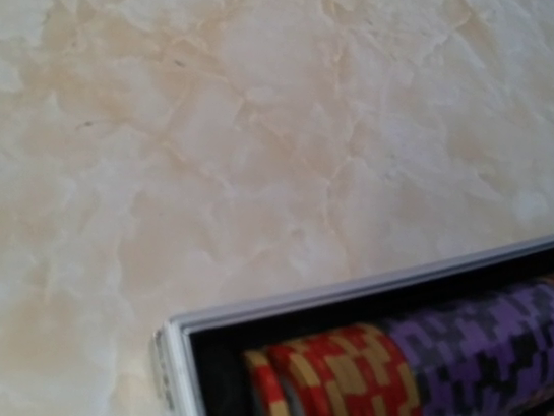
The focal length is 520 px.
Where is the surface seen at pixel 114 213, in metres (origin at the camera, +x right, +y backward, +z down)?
(-0.050, -0.154, 0.002)

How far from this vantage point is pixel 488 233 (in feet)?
0.683

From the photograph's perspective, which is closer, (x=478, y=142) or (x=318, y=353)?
(x=318, y=353)

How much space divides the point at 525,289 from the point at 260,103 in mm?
113

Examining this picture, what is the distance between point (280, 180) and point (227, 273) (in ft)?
0.132

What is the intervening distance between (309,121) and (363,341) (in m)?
0.099

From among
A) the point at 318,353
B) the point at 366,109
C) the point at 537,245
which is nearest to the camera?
the point at 318,353

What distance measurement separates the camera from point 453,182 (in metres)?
0.212

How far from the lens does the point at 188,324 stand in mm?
116

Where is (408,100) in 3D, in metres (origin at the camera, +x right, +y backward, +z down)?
(0.058, -0.223, -0.048)

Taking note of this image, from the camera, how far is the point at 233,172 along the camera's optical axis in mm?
176

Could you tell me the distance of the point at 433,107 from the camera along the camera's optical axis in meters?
0.227

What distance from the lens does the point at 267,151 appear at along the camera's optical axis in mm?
184

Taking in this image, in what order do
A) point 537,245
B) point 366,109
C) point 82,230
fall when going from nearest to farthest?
point 82,230 < point 537,245 < point 366,109

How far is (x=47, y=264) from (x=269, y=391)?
0.076 metres

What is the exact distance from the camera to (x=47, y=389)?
0.127 meters

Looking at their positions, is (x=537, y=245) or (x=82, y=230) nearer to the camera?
(x=82, y=230)

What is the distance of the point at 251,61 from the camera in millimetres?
199

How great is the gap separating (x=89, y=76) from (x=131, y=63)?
1.6cm

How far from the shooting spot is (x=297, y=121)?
195 millimetres

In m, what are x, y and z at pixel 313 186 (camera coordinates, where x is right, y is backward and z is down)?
(0.013, -0.185, -0.008)

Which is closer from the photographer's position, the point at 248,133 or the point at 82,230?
the point at 82,230

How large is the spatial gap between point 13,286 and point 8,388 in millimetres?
28
